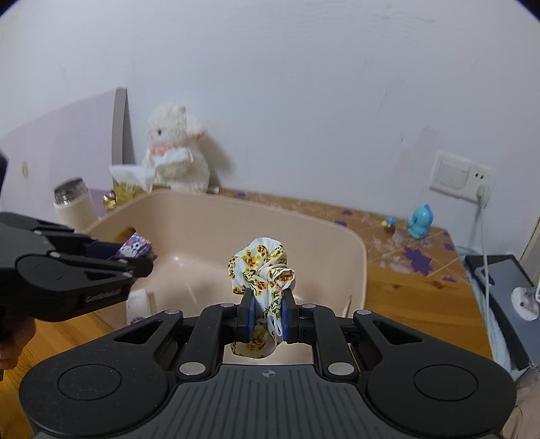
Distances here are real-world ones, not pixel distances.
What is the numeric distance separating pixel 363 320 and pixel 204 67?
1.975 feet

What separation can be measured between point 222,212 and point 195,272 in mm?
110

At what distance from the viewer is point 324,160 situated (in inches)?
20.73

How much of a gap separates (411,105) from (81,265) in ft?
1.860

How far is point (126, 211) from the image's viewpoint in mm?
304

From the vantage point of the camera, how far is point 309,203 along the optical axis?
57.8 cm

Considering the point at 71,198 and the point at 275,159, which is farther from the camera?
the point at 275,159

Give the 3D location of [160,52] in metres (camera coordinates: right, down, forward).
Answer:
(-0.270, -0.464, 0.467)

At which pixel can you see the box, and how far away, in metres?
[135,248], 0.209 metres

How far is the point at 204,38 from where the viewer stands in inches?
16.96

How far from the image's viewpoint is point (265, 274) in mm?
135

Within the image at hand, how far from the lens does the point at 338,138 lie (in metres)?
0.490

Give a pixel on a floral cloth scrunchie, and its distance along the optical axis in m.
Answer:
(260,263), 0.142 m

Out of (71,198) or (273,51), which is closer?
(71,198)

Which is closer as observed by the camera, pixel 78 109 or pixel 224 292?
pixel 224 292

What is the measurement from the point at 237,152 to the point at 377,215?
358mm

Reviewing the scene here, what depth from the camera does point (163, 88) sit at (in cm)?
52.6

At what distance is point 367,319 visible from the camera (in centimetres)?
8.4

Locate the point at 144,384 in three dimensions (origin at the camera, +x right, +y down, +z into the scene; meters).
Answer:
(-0.029, 0.035, 0.047)
